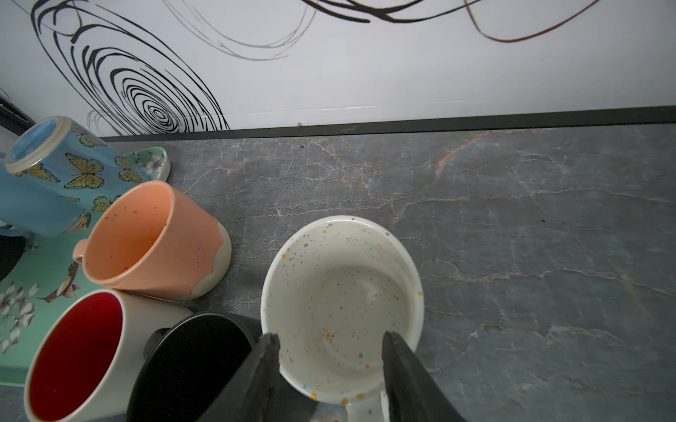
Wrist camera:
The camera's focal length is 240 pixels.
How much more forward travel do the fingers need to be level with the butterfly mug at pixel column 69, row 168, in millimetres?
216 mm
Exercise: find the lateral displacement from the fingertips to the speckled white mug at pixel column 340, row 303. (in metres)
right by 0.011 m
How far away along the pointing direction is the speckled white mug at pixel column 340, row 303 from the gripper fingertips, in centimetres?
9.3 cm
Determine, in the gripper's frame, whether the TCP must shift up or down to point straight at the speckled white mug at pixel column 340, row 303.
down
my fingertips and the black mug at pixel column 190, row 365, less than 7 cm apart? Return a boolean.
false
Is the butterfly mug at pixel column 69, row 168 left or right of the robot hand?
left
